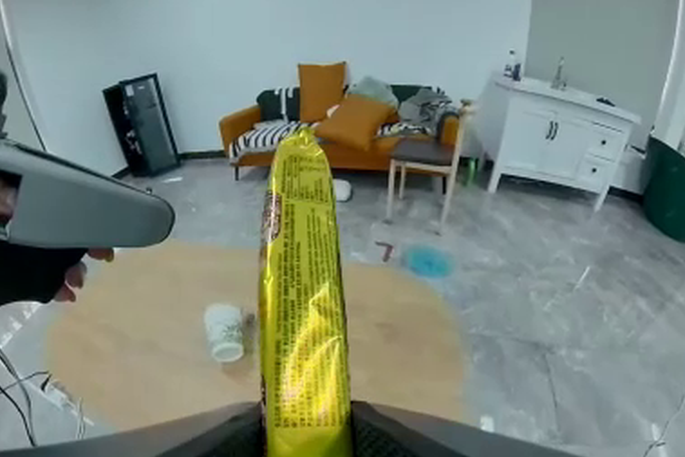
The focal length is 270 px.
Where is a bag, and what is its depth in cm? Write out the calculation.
Position in the image: (302, 331)
Endpoints: (263, 382), (350, 381)
Span in pixels = √((350 − 263)² + (382 − 381)²) = 87 px
Actual span ≈ 3.2 cm
Depth = focal length × actual span ÷ span in pixels = 270 × 3.2 ÷ 87 = 9.9 cm
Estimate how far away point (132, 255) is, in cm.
74.0
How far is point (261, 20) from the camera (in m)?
1.757
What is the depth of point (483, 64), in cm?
153.9
